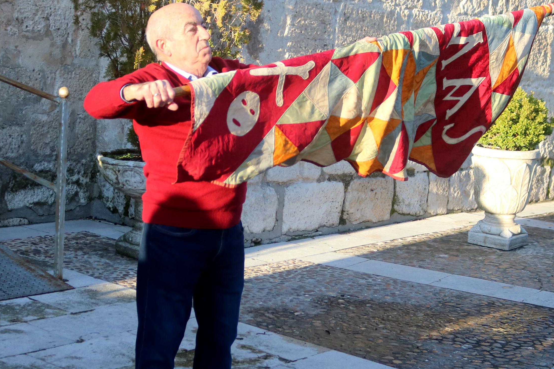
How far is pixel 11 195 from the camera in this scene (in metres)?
6.32

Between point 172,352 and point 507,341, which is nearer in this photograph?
point 172,352

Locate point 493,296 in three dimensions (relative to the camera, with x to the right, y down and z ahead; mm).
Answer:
(1327, 685, 5501)

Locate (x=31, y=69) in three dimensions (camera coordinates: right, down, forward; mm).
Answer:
(-1710, -800, 6311)

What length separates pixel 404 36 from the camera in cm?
335

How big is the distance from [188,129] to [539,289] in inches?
143

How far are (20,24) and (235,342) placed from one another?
10.1 ft

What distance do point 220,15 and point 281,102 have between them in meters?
2.98

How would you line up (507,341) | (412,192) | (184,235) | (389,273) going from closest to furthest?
1. (184,235)
2. (507,341)
3. (389,273)
4. (412,192)

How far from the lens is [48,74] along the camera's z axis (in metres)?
6.42

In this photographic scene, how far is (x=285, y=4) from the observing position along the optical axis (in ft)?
21.3

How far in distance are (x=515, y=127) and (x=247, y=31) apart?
2.31 m

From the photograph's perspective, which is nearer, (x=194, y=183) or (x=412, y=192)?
(x=194, y=183)

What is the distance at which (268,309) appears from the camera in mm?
4918

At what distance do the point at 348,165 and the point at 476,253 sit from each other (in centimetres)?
126

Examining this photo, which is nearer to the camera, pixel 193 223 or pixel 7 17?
pixel 193 223

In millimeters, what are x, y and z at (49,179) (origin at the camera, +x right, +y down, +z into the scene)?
(-1632, -36, 6494)

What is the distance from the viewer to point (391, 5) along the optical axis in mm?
7373

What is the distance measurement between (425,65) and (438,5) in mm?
4589

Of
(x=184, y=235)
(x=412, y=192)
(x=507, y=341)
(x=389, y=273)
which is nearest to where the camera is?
(x=184, y=235)

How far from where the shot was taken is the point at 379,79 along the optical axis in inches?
128

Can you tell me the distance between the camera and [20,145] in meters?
6.32

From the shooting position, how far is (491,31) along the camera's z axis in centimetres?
364
